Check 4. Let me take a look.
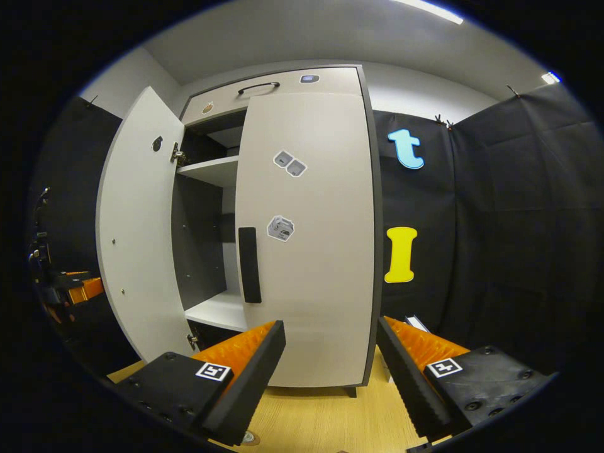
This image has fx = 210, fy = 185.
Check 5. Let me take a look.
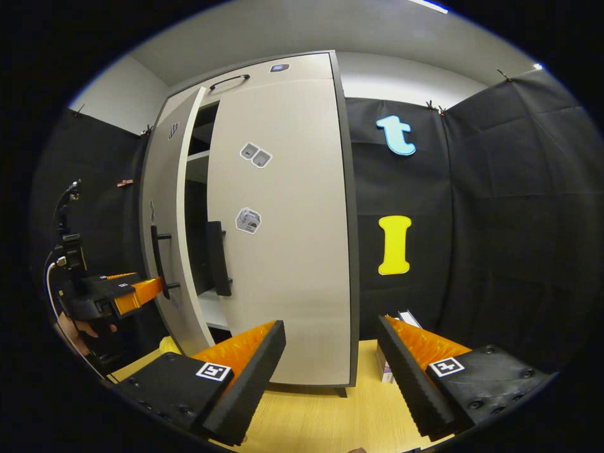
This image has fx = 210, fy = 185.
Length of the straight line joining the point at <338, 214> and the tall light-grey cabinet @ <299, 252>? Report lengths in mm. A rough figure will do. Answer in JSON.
{"answer_mm": 94}
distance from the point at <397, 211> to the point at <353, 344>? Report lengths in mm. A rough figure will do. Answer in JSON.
{"answer_mm": 708}
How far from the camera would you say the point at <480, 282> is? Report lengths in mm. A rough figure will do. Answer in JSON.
{"answer_mm": 622}
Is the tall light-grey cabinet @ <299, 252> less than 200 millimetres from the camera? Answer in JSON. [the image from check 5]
{"answer": false}
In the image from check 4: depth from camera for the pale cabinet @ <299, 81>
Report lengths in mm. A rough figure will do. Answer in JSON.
{"answer_mm": 377}
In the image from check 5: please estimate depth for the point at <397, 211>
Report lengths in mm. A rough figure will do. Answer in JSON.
{"answer_mm": 845}
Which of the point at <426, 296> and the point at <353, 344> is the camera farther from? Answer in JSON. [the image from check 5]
{"answer": "point at <426, 296>"}
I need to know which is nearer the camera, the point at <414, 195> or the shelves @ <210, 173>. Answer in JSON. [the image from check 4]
{"answer": "shelves @ <210, 173>"}
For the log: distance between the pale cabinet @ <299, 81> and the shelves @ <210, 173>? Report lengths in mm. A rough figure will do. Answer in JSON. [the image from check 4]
{"answer_mm": 364}
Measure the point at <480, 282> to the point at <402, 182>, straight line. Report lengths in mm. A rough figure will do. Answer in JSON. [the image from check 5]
{"answer_mm": 669}
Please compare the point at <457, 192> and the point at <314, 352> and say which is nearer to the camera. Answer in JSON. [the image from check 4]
{"answer": "point at <314, 352>"}
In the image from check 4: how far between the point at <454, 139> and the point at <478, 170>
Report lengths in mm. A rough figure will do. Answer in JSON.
{"answer_mm": 281}
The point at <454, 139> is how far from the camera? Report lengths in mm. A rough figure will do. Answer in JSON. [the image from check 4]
{"answer_mm": 801}
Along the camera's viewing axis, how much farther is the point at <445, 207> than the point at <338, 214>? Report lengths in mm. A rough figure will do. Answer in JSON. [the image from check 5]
{"answer_mm": 491}
